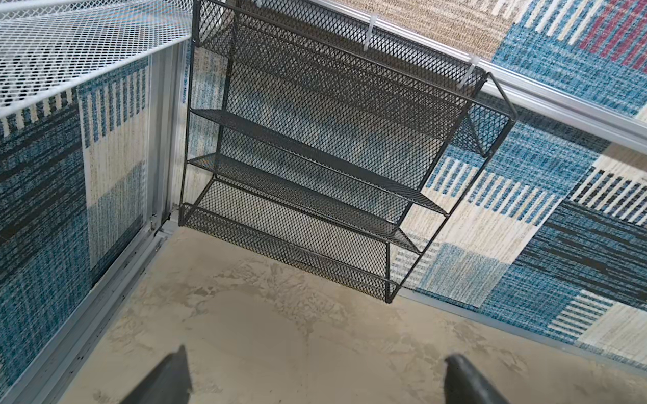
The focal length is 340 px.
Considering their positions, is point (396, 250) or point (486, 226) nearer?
point (486, 226)

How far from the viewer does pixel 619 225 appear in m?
0.573

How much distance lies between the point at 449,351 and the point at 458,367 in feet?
1.816

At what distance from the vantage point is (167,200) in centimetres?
61.7

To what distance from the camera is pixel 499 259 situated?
0.634m

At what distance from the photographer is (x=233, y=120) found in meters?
0.469

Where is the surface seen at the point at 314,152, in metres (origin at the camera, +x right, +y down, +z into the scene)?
(-0.015, -0.072, 0.521)

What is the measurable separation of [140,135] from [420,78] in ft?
1.351

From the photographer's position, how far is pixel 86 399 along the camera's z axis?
379mm

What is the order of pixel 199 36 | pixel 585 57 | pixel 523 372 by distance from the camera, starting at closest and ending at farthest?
1. pixel 199 36
2. pixel 585 57
3. pixel 523 372

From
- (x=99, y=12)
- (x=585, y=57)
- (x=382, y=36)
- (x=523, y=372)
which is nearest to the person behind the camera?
(x=99, y=12)

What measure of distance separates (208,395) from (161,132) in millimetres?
362

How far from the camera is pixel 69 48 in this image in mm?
220

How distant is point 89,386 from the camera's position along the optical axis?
1.273ft

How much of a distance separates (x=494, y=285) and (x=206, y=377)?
525mm

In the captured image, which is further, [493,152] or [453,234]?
[453,234]

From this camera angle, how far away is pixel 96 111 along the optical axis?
1.287 ft

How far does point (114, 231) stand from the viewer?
528 mm

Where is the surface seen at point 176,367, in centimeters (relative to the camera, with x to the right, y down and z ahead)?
(-3.8, 3.9, 9.0)

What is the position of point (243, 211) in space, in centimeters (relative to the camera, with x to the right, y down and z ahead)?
(-13.6, 1.3, 57.9)

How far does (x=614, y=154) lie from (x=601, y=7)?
0.207 m

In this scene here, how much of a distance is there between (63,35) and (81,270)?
35.3cm

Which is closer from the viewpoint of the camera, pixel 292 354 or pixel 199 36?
pixel 199 36
